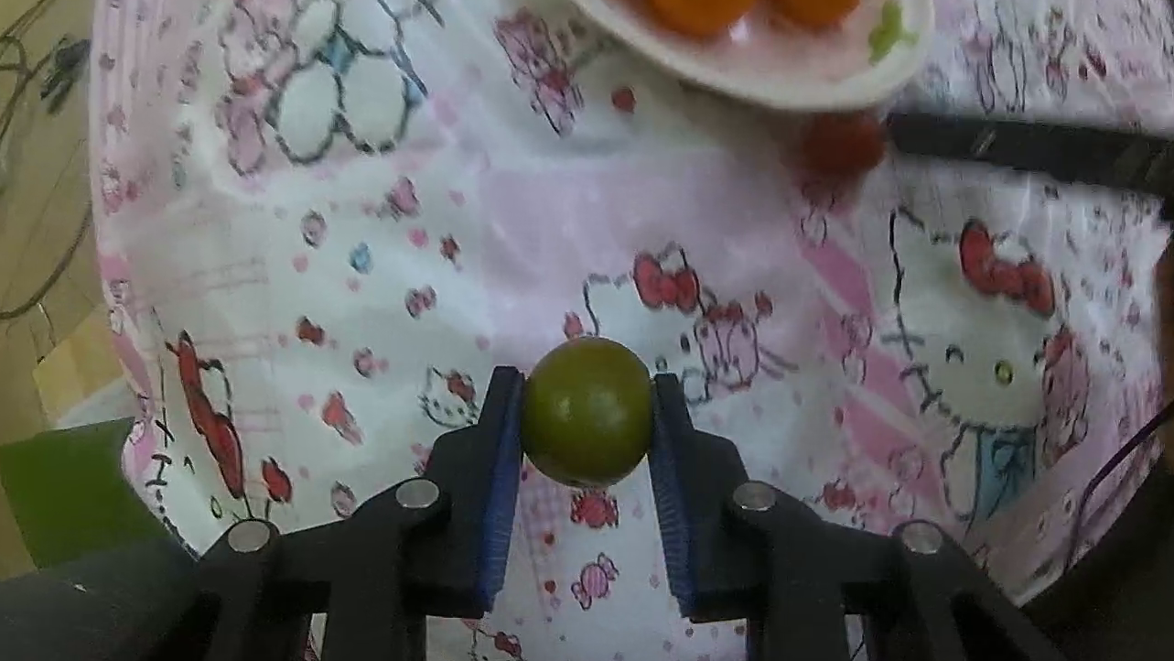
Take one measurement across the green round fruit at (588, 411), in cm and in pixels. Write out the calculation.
Real size ≈ 3.2 cm
Edges: (581, 488), (596, 337)
Apparent size = √((596 − 581)² + (488 − 337)²) = 152 px
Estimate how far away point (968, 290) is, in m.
0.201
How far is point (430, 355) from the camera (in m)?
0.161
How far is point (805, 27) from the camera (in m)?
0.226
